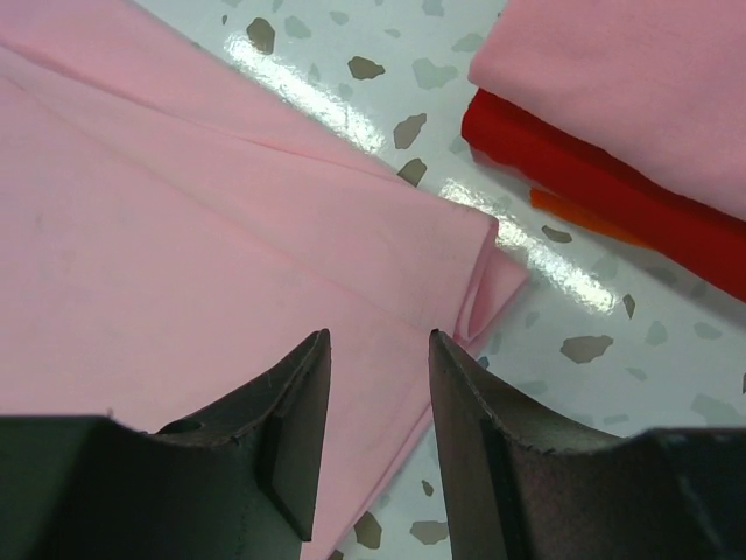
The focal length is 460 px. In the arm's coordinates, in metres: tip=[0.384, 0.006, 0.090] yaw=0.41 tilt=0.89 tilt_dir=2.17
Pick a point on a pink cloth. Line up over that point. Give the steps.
Pink cloth: pixel (190, 226)
Going straight down, the gripper lands at: (416, 322)
Gap right in the picture ≈ -0.127 m
Gap up in the picture ≈ 0.051 m
Picture right, in the arm's axes = (cos(yaw), sin(yaw)) = (cos(0.41), sin(0.41)) = (0.917, 0.399)
Picture up, in the arm's axes = (-sin(yaw), cos(yaw)) = (-0.399, 0.917)
Move = gap right × picture right + gap up × picture up = -0.127 × (0.917, 0.399) + 0.051 × (-0.399, 0.917) = (-0.137, -0.004) m
New position = tip + move = (0.384, 0.006) + (-0.137, -0.004) = (0.247, 0.002) m
Distance to move = √((-0.137)² + (-0.004)²) = 0.137 m
Lined up to begin with (within 0.02 m)? 0.137 ≥ 0.02, so no
